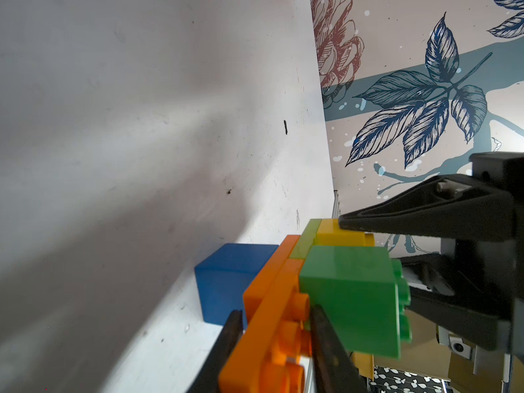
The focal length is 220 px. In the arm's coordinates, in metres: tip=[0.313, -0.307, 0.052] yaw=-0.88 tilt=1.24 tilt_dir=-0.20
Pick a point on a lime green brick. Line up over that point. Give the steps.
Lime green brick: at (305, 238)
Going straight down, the gripper lands at: (272, 317)
Gap right in the image ≈ 0.034 m
Gap up in the image ≈ 0.030 m
Image right, in the arm's axes = (cos(yaw), sin(yaw)) = (cos(-0.88), sin(-0.88)) = (0.637, -0.771)
Image up, in the arm's axes = (-sin(yaw), cos(yaw)) = (0.771, 0.637)
Move = gap right × image right + gap up × image up = 0.034 × (0.637, -0.771) + 0.030 × (0.771, 0.637) = (0.045, -0.007) m
Goal = tip + move = (0.313, -0.307) + (0.045, -0.007) = (0.358, -0.314) m
Distance to move = √(0.045² + (-0.007)²) = 0.046 m
Lined up to begin with (within 0.02 m)? 0.046 ≥ 0.02, so no
